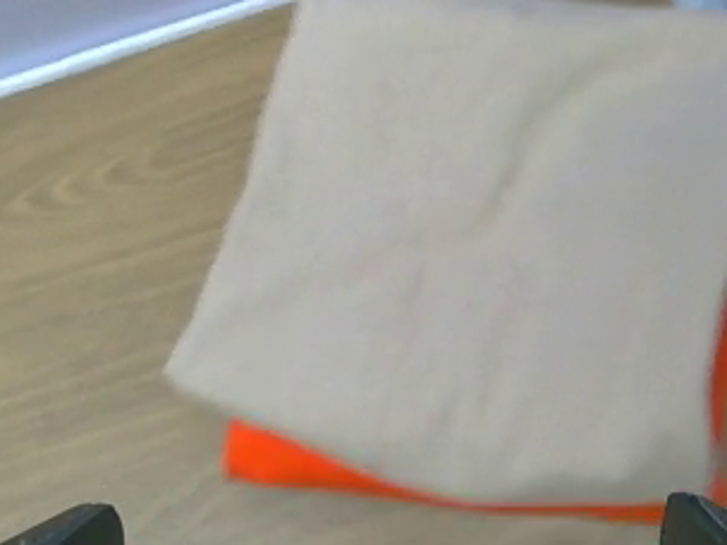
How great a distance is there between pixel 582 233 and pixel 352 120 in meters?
0.106

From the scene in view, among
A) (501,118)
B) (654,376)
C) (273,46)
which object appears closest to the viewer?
(654,376)

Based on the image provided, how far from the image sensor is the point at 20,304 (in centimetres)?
46.5

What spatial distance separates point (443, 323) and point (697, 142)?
110 mm

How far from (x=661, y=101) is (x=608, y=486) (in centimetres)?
13.6

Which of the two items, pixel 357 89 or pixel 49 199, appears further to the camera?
pixel 49 199

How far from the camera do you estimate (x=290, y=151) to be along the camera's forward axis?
39.6 cm

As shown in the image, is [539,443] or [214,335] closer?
[539,443]

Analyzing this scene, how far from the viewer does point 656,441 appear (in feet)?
1.026

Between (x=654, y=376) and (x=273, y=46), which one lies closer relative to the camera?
(x=654, y=376)

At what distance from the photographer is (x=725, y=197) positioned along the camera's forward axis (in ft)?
1.036

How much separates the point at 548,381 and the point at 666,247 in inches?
2.42

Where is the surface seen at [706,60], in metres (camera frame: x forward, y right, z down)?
(0.331, 0.119, -0.073)

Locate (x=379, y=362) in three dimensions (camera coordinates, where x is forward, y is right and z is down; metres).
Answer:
(0.363, 0.006, 0.035)

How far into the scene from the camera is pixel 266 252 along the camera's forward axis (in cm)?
38.9

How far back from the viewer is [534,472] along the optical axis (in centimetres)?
32.9

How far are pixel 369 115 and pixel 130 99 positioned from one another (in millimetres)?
155

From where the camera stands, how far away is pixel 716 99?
1.069 feet

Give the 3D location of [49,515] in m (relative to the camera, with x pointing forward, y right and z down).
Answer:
(0.430, -0.144, 0.111)

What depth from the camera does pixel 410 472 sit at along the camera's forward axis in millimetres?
348

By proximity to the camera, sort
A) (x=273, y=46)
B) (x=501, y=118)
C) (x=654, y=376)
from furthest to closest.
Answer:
1. (x=273, y=46)
2. (x=501, y=118)
3. (x=654, y=376)

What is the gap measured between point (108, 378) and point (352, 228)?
146mm

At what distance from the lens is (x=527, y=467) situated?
0.330 meters
